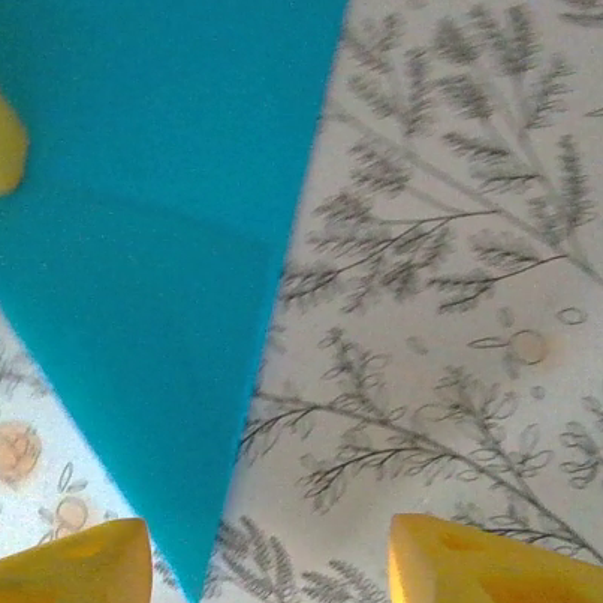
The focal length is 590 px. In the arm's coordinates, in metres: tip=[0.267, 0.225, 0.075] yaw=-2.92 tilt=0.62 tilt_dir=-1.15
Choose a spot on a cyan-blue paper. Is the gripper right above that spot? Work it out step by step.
Cyan-blue paper: at (163, 84)
Going straight down, the gripper lands at: (302, 496)
Error right in the image: about -0.032 m
Error up in the image: about 0.111 m
Image right, in the arm's axes = (cos(yaw), sin(yaw)) = (cos(-2.92), sin(-2.92)) = (-0.976, -0.220)
Image up, in the arm's axes = (-sin(yaw), cos(yaw)) = (0.220, -0.976)
Move = error right * image right + error up * image up = -0.032 * (-0.976, -0.220) + 0.111 * (0.220, -0.976) = (0.056, -0.101) m
Target = tip + move = (0.267, 0.225) + (0.056, -0.101) = (0.323, 0.124) m
Distance to move = sqrt(0.056^2 + (-0.101)^2) = 0.115 m
Lined up (within 0.02 m)? 0.115 >= 0.02, so no
